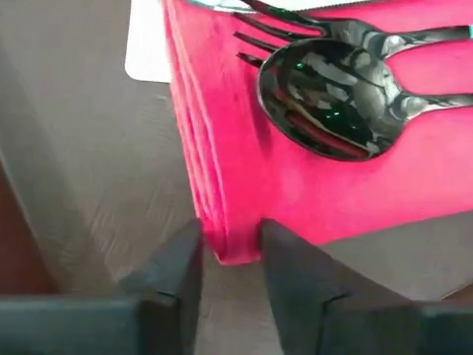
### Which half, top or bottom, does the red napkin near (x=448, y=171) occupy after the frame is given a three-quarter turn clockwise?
top

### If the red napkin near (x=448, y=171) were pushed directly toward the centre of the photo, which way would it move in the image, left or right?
left

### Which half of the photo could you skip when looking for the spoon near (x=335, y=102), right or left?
left

